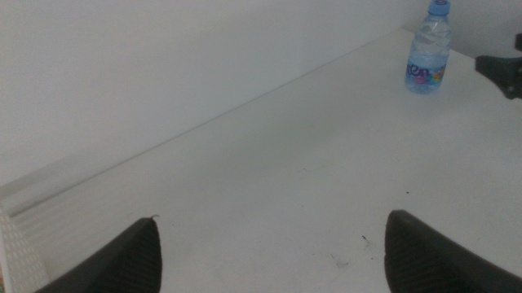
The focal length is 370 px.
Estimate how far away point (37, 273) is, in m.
0.450
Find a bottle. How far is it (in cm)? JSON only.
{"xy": [428, 49], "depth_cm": 62.9}
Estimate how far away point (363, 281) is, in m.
0.441
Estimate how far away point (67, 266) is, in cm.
50.3
